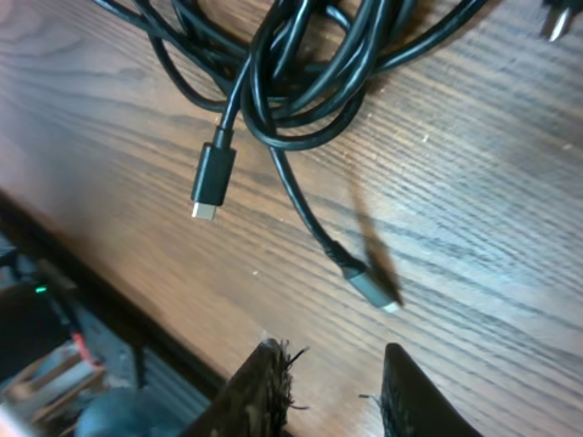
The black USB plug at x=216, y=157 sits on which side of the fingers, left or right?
My answer: left.
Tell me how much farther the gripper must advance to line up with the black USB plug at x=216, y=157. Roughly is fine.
6 cm more.
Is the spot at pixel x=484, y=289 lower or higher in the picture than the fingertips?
The spot at pixel x=484, y=289 is higher in the picture.
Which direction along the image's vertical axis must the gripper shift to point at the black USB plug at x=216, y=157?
Up from the camera's view.
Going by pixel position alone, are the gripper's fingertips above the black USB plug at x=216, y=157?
No.
